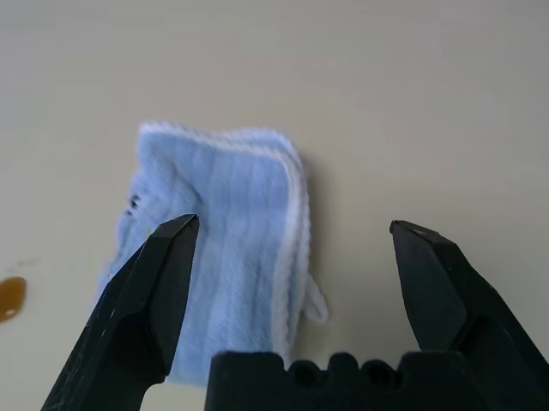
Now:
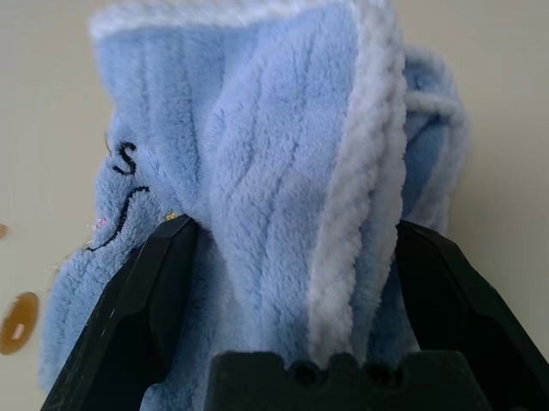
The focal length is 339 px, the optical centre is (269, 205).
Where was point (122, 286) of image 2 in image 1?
on the gripper
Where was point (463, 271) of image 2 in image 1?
on the gripper
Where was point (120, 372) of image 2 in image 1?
on the gripper
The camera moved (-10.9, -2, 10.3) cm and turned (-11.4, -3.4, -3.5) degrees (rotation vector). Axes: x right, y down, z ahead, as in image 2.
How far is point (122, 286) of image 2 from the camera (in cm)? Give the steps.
Same point in image 1: it moves with the camera, so can't triangulate
Depth: about 7.9 cm
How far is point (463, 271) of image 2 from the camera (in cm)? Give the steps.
Same point in image 1: it moves with the camera, so can't triangulate
Depth: about 8.5 cm
